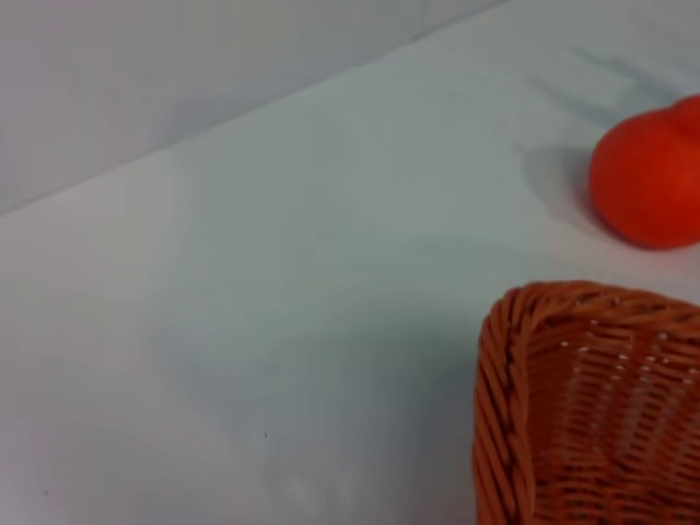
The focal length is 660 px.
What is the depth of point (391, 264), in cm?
36.8
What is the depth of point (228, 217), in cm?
37.1
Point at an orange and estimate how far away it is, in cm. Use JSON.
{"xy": [651, 176], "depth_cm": 36.1}
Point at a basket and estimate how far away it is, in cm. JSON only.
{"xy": [591, 406], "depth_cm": 29.6}
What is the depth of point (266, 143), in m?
0.413
